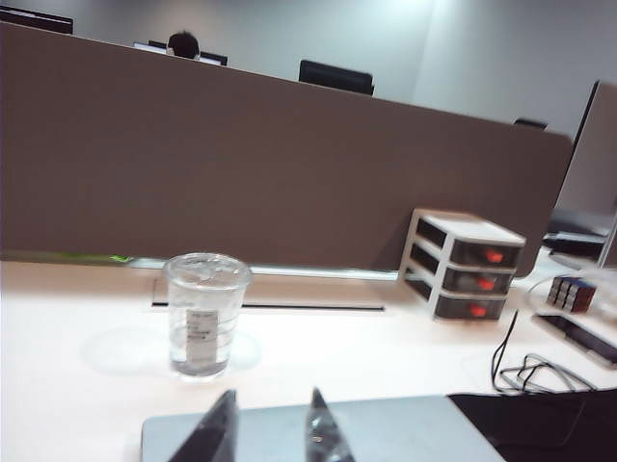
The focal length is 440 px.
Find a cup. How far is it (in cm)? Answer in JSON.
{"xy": [206, 283], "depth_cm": 44.3}
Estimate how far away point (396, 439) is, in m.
0.41
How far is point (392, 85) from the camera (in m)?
4.09
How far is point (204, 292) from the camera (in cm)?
43.7
